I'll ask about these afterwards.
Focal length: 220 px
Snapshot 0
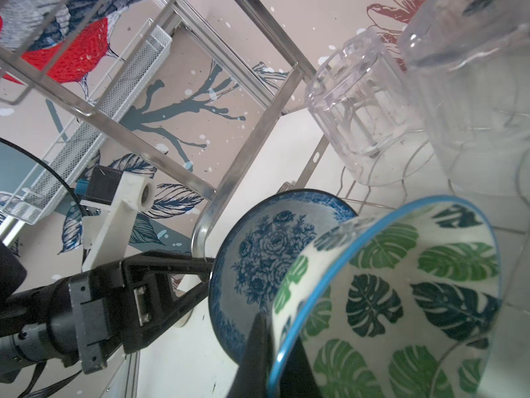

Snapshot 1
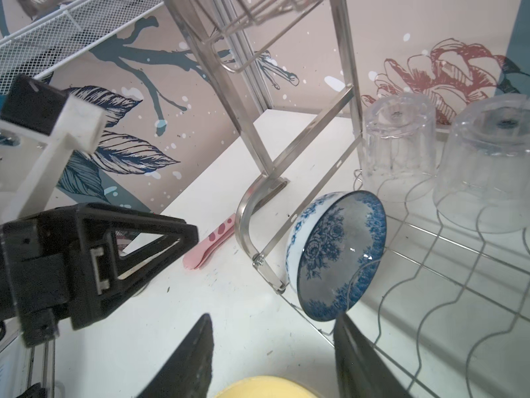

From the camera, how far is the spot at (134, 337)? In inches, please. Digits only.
14.8
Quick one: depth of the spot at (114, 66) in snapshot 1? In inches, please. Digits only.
19.4
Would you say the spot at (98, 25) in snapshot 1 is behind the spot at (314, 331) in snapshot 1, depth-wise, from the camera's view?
Yes.
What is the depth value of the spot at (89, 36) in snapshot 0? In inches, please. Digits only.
20.5
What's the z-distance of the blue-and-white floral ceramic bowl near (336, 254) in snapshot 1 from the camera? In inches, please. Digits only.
9.2
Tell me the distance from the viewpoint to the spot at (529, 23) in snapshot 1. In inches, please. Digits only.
10.1
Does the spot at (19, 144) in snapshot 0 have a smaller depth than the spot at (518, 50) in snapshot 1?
No.
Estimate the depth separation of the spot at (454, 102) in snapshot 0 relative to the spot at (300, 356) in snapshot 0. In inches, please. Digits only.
1.7
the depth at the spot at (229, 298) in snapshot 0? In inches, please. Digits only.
5.7
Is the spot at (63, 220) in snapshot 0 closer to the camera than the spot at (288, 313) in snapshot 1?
No.
